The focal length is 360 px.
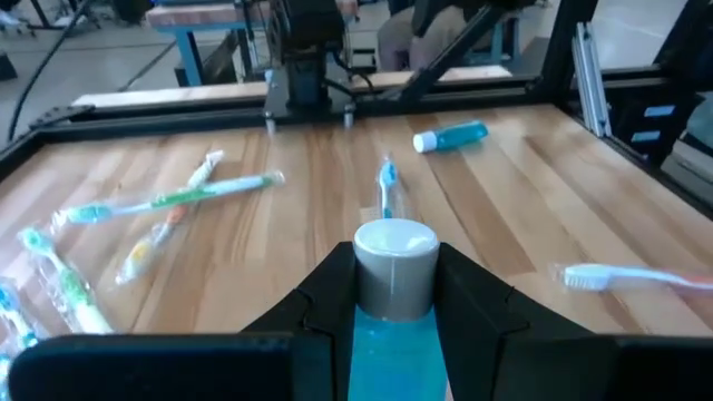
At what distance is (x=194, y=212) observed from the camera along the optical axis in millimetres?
370

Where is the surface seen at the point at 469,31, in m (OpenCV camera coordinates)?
(0.148, -0.229, 0.478)

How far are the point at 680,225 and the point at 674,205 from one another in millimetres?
33

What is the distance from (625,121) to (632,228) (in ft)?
1.112

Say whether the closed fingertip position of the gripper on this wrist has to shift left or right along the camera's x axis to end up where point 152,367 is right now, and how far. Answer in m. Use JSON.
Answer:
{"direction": "left", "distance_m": 0.031}

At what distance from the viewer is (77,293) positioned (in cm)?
28.0

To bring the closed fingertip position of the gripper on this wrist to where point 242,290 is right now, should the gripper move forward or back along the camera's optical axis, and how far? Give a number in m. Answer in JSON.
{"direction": "forward", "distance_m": 0.178}

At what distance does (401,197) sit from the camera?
37.7cm

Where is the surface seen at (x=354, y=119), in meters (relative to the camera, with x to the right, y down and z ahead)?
(-0.006, -0.123, 0.531)

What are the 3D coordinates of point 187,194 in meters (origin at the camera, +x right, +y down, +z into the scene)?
(-0.180, -0.010, 0.377)

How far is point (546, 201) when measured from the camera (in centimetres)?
36.4

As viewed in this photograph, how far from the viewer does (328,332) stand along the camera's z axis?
61mm

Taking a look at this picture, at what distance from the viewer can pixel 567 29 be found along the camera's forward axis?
1.583 ft

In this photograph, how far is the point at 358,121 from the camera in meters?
0.527

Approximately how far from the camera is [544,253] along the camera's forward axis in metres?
0.307

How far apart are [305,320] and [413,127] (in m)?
0.467

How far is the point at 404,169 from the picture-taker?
0.421m

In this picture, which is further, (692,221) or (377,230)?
(692,221)

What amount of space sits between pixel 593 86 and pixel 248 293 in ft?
1.618

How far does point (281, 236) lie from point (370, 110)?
268mm

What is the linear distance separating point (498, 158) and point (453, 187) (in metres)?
0.086

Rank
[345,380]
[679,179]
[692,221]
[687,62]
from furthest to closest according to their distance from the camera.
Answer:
[687,62] > [679,179] > [692,221] > [345,380]

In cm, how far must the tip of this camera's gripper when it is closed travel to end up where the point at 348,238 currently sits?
22.1

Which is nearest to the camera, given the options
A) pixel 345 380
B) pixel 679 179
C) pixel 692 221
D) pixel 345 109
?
pixel 345 380

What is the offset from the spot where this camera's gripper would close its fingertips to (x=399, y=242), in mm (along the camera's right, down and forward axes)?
(0, -9, -16)

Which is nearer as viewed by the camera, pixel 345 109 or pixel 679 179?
pixel 679 179

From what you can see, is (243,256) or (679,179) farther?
(679,179)
